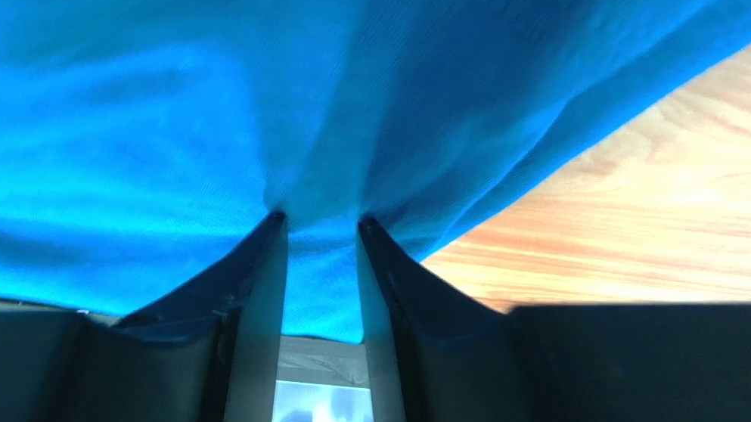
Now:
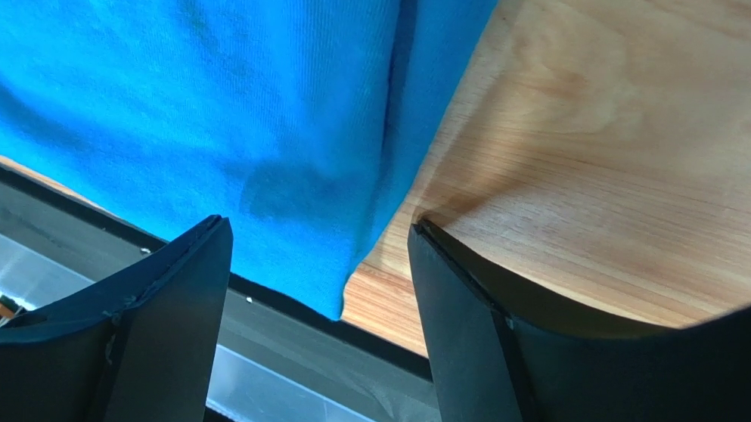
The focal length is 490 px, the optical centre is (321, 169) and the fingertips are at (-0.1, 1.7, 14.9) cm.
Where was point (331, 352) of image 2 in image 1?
[296, 347]
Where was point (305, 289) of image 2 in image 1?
[340, 329]
